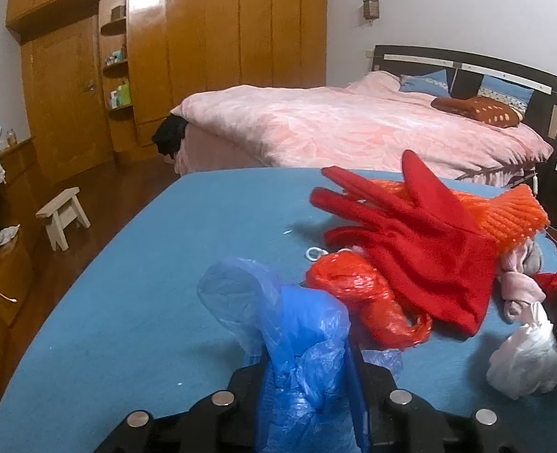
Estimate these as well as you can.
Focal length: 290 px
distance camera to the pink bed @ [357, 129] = 642 mm
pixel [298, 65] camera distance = 3041 mm
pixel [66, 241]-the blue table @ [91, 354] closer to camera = the blue table @ [91, 354]
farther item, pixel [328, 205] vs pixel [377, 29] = pixel [377, 29]
